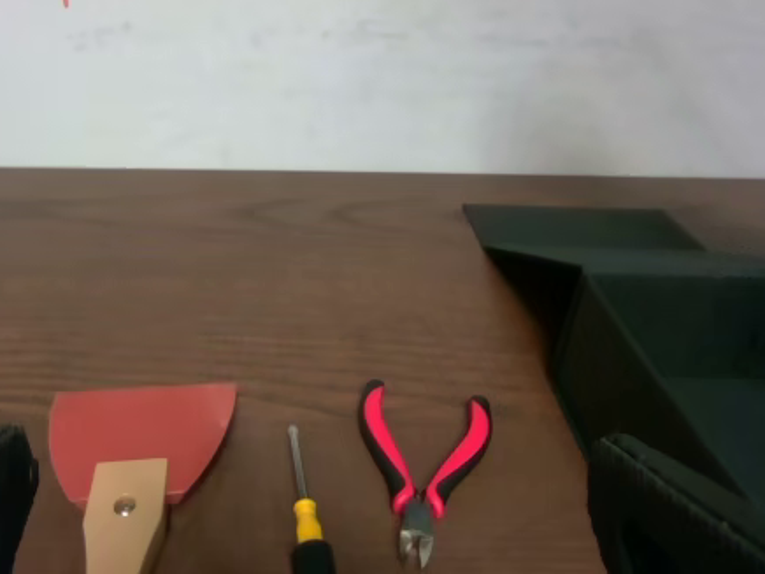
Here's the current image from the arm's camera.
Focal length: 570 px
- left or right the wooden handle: left
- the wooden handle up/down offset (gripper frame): down by 143 mm
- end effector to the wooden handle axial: 110 mm
